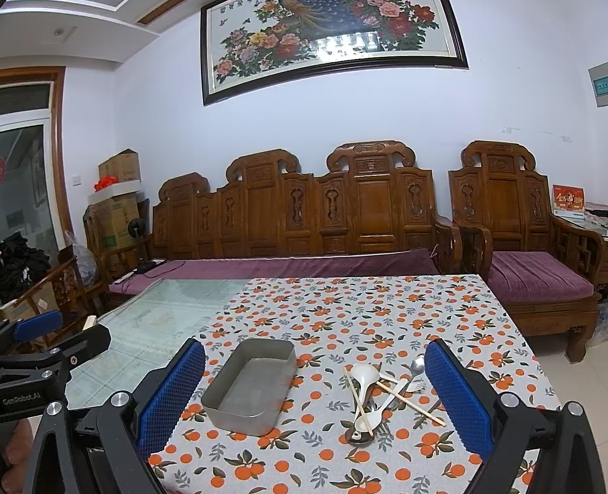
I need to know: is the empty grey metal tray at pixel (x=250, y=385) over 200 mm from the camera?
yes

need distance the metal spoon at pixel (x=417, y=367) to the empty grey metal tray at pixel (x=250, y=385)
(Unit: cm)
Between the metal spoon at pixel (x=417, y=367) and the empty grey metal tray at pixel (x=250, y=385), the distance is 32.3 cm.

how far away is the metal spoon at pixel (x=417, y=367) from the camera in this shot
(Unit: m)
The metal spoon at pixel (x=417, y=367) sits 0.443 m from the camera.

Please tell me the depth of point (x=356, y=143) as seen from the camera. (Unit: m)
The camera is separated from point (x=356, y=143) by 1.520 m.

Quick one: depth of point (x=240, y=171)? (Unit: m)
From where the picture was taken, point (x=240, y=171) is about 1.761 m away.

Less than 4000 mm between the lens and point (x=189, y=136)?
yes

